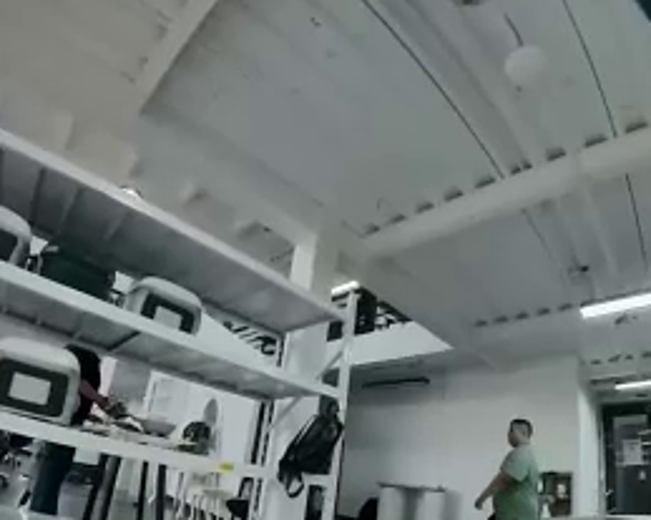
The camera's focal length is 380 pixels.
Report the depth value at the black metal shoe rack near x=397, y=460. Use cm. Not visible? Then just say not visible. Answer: not visible
